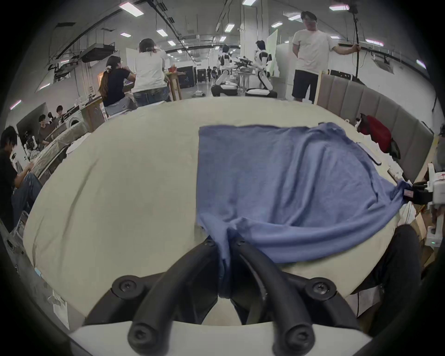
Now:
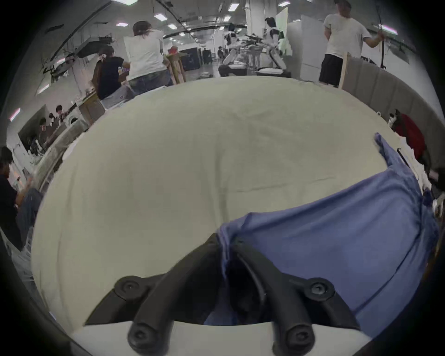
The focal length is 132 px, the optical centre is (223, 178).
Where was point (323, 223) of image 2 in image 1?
[265, 162]
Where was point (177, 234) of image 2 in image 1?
[185, 168]
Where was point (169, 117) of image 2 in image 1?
[175, 122]
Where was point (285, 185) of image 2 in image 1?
[245, 150]
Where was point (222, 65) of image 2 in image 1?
[214, 85]
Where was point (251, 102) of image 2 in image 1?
[232, 115]
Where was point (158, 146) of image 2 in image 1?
[171, 136]
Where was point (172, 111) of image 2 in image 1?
[177, 118]
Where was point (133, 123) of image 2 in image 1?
[146, 124]
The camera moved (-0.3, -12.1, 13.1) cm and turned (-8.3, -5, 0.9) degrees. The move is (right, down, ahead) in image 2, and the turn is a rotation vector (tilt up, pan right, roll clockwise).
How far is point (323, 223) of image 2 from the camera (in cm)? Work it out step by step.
In image 1: (265, 162)
Lens distortion: too large to triangulate
Depth: about 11.4 cm
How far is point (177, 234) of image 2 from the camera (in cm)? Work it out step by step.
In image 1: (185, 168)
Lens distortion: too large to triangulate
Depth: about 13.2 cm
